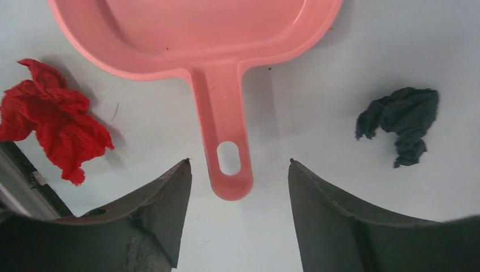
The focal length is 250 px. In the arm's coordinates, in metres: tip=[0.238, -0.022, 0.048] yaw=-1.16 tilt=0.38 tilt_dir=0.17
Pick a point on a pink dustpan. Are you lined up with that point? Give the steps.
Pink dustpan: at (223, 131)
Where the gripper would land: (239, 162)
Gap right in the image ≈ -0.009 m
Gap up in the image ≈ 0.020 m
Image right, in the arm's axes = (cos(yaw), sin(yaw)) = (cos(-1.16), sin(-1.16)) = (0.399, -0.917)
Image up, in the arm's axes = (-sin(yaw), cos(yaw)) = (0.917, 0.399)
Move = gap right × image right + gap up × image up = -0.009 × (0.399, -0.917) + 0.020 × (0.917, 0.399) = (0.015, 0.016) m
Target = tip + move = (0.238, -0.022) + (0.015, 0.016) = (0.253, -0.006) m
Distance to move = √(0.015² + 0.016²) = 0.022 m
Lined up (within 0.02 m)? 0.022 ≥ 0.02, so no
